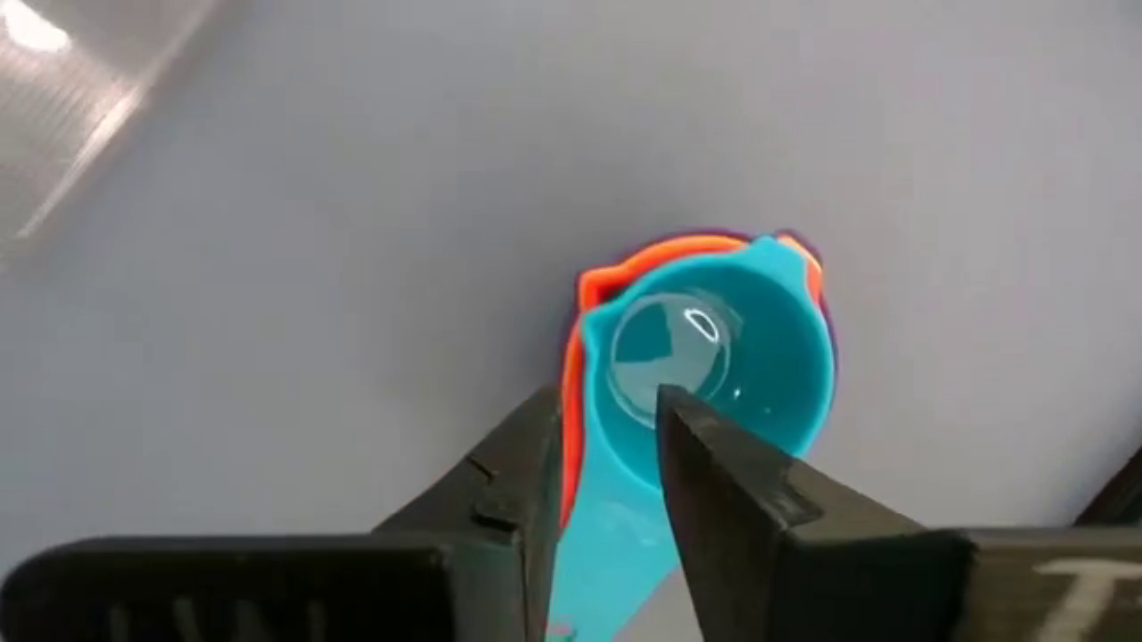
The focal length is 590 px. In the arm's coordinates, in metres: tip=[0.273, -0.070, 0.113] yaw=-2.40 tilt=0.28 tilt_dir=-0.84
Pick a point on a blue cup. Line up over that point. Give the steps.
Blue cup: at (716, 329)
Where the gripper would land: (606, 373)
Error right in the picture ≈ 0.041 m
Error up in the picture ≈ 0.007 m
Picture right, in the arm's axes = (cos(yaw), sin(yaw)) = (cos(-2.40), sin(-2.40)) = (-0.737, -0.675)
Picture up, in the arm's axes = (-sin(yaw), cos(yaw)) = (0.675, -0.737)
Move = error right * picture right + error up * picture up = 0.041 * (-0.737, -0.675) + 0.007 * (0.675, -0.737) = (-0.025, -0.033) m
Goal = tip + move = (0.273, -0.070) + (-0.025, -0.033) = (0.248, -0.103) m
Distance to move = sqrt((-0.025)^2 + (-0.033)^2) = 0.041 m
Lined up before moving (within 0.02 m)? 0.041 >= 0.02, so no
